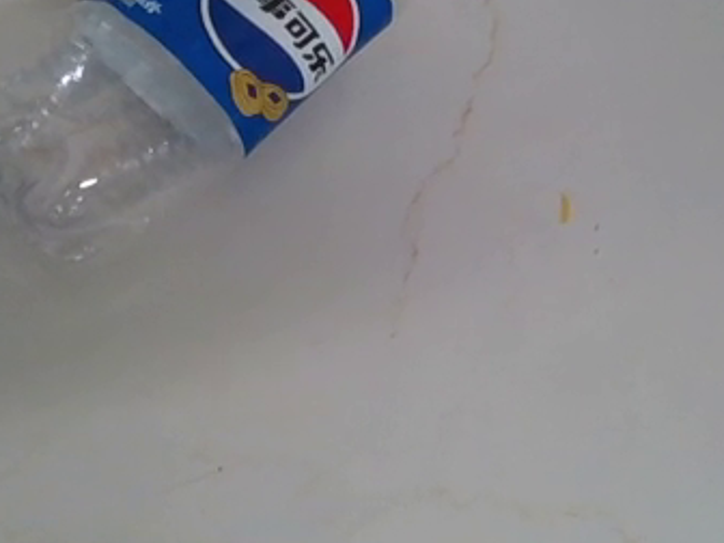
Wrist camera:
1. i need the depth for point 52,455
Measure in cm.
approximately 24.3 centimeters
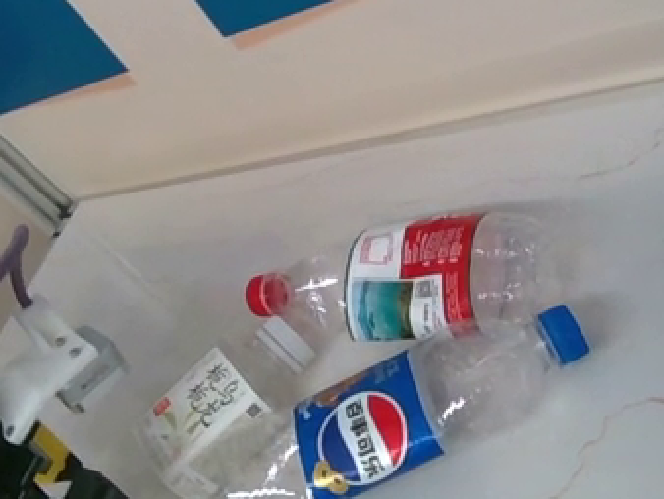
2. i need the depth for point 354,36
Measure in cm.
approximately 60.7 centimeters
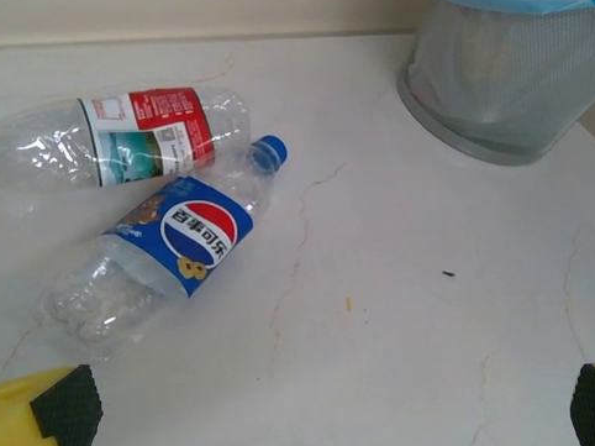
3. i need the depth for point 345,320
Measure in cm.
approximately 36.8 centimeters
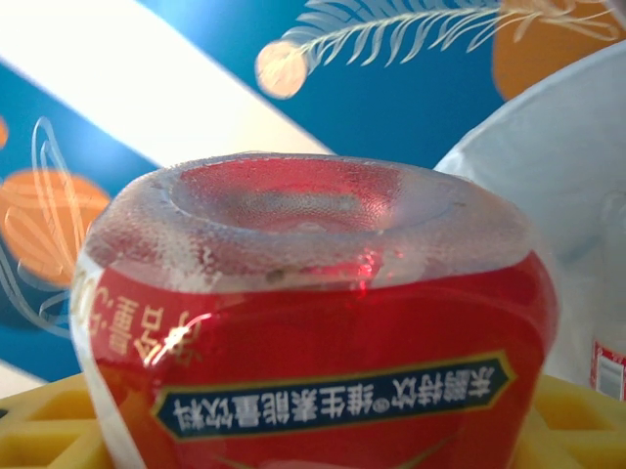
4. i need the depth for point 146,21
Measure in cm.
approximately 35.3 centimeters
